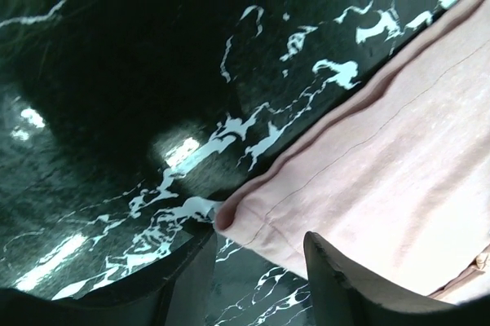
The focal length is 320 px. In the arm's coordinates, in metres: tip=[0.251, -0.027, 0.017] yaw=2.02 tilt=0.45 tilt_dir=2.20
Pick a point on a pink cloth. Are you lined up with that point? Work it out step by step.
Pink cloth: pixel (404, 177)
Where the gripper would land: (254, 232)
Error right in the picture ≈ 0.094 m
Error up in the picture ≈ 0.001 m
Picture right, in the arm's axes = (cos(yaw), sin(yaw)) = (cos(2.02), sin(2.02)) = (-0.434, 0.901)
Picture up, in the arm's axes = (-sin(yaw), cos(yaw)) = (-0.901, -0.434)
Move = error right × picture right + error up × picture up = 0.094 × (-0.434, 0.901) + 0.001 × (-0.901, -0.434) = (-0.042, 0.084) m
Goal = tip + move = (0.251, -0.027) + (-0.042, 0.084) = (0.209, 0.057) m
Distance to move = √((-0.042)² + 0.084²) = 0.094 m
Lined up (within 0.02 m)? 0.094 ≥ 0.02, so no
